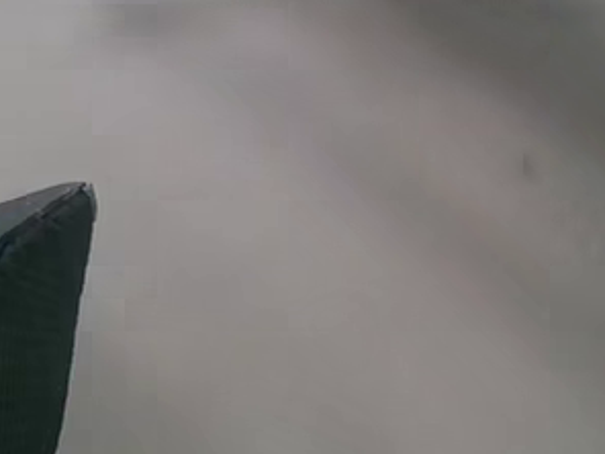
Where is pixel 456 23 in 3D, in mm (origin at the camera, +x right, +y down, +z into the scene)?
(58, -77, 302)

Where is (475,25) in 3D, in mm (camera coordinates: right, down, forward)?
(65, -76, 302)

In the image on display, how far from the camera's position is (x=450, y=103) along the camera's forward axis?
27.6cm

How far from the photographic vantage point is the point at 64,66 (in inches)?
10.33

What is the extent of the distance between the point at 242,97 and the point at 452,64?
0.078 metres

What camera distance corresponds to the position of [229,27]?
0.930 ft

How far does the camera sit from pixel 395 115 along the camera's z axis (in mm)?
269

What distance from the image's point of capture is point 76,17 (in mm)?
276

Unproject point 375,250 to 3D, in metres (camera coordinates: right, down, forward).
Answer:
(0.021, 0.006, 0.235)

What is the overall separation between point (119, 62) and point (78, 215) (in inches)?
7.17

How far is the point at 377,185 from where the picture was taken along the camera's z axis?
0.819 feet

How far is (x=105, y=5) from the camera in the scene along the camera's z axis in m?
0.282

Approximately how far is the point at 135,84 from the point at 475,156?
0.112m

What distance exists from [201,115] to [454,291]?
0.314ft

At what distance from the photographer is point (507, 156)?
0.264 m

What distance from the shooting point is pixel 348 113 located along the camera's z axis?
267 mm
